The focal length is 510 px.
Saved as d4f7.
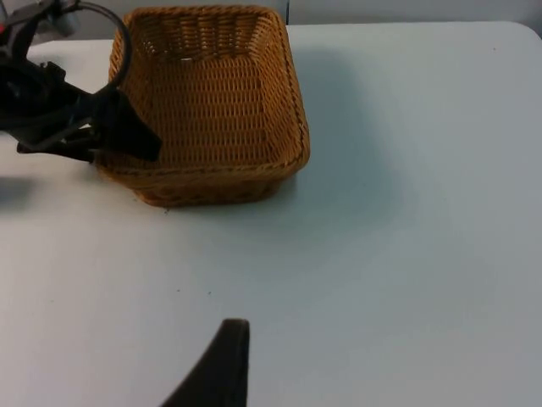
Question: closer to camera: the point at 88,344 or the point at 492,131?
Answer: The point at 88,344.

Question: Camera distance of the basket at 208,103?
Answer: 61.8 cm.

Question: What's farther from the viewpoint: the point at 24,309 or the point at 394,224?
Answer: The point at 394,224.

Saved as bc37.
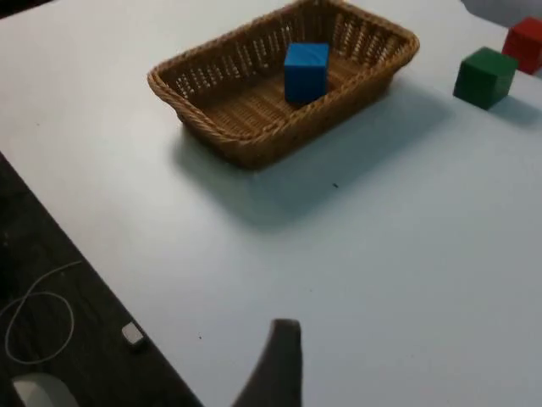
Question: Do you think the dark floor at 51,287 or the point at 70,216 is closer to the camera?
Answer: The point at 70,216.

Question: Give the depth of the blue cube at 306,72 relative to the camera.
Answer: 61.0 cm.

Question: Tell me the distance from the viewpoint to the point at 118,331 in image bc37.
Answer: 132.8 cm.

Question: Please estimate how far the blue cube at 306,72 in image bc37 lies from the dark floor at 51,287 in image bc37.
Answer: 110.3 cm.

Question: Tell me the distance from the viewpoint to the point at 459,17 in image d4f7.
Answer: 79.4 cm.

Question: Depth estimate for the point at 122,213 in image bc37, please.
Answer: 54.2 cm.

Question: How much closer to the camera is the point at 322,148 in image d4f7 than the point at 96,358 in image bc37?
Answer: 70.2 cm.

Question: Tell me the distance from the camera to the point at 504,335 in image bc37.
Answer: 43.2 cm.

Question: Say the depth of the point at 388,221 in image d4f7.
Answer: 50.7 cm.

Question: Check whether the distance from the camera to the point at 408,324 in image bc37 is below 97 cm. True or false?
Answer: True.

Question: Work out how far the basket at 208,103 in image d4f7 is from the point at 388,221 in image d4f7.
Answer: 26.1 cm.

